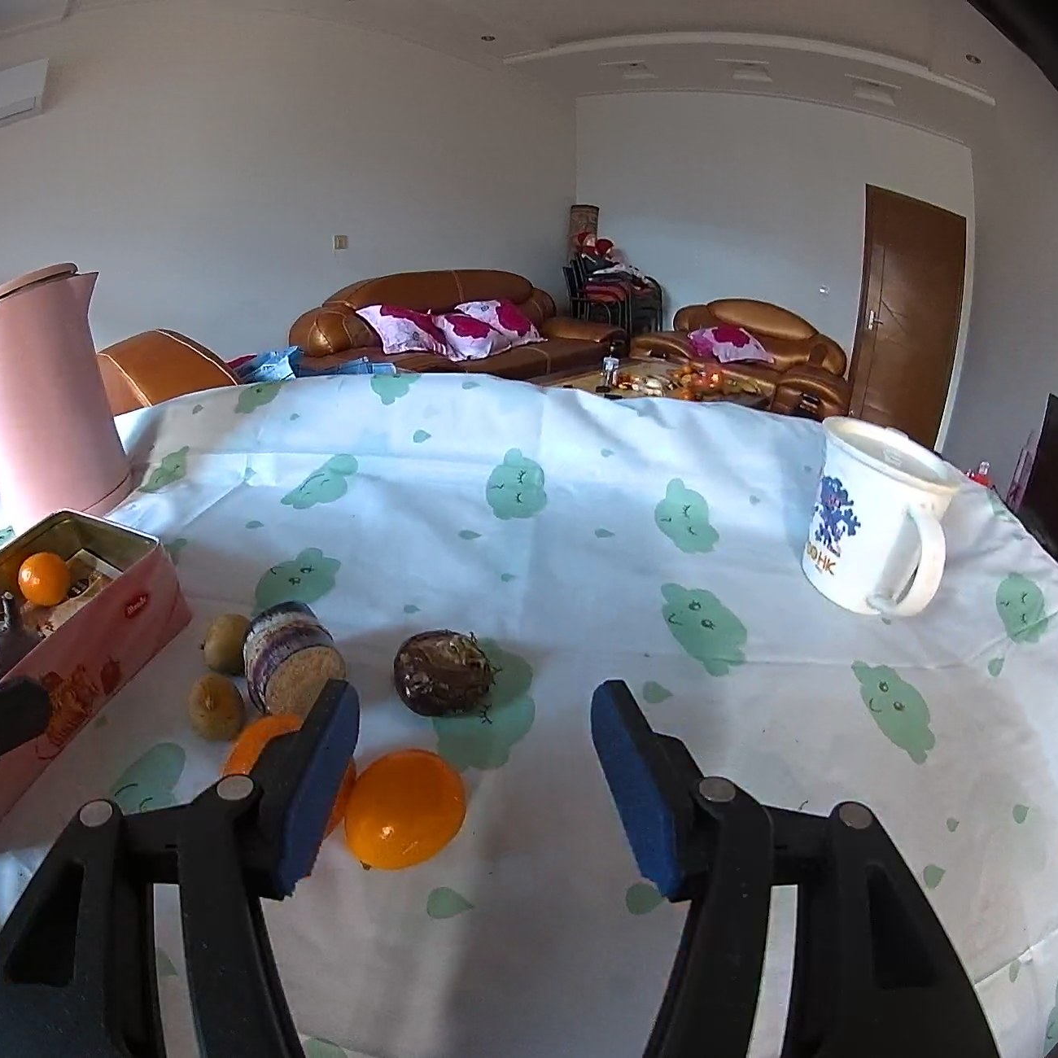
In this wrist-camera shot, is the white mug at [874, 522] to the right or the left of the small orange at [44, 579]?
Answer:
right
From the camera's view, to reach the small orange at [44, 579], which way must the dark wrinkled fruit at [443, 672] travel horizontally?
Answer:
left
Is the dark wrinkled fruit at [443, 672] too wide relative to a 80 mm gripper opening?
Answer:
no
